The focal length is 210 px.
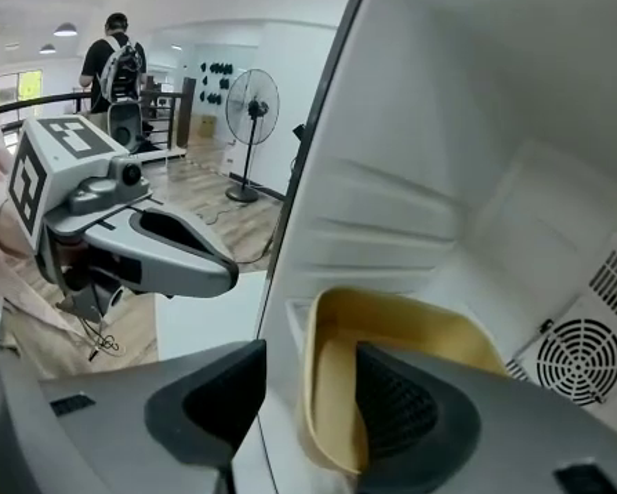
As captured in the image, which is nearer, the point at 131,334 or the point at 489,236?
the point at 489,236

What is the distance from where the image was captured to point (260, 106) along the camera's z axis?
1981 mm

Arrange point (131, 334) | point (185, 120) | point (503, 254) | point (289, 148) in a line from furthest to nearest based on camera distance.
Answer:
point (185, 120), point (289, 148), point (131, 334), point (503, 254)

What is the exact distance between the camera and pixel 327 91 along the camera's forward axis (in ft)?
0.320

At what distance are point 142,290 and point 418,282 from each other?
270mm

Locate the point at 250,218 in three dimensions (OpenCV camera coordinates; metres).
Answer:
(-0.573, -0.278, 2.003)

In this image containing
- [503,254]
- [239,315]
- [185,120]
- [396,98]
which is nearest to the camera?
[396,98]

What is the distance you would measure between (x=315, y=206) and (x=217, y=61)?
3703 mm

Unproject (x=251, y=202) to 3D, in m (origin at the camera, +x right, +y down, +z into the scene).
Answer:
(-0.635, -0.500, 2.257)

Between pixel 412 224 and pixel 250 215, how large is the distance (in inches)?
79.57

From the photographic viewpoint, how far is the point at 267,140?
2.385m

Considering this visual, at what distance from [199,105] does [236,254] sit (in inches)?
110.17

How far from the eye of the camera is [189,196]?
2010 millimetres

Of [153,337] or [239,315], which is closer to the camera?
[239,315]

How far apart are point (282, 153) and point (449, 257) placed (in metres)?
2.495

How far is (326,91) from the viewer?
0.099 meters

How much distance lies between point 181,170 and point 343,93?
3.059m

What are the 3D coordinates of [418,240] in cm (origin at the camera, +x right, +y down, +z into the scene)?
(10.7, -0.6, 18.6)

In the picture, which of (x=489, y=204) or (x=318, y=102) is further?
(x=489, y=204)

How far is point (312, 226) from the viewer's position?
14.2cm

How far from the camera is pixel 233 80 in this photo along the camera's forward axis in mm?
2326

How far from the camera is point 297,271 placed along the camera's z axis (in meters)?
0.165

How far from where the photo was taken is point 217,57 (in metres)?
2.261
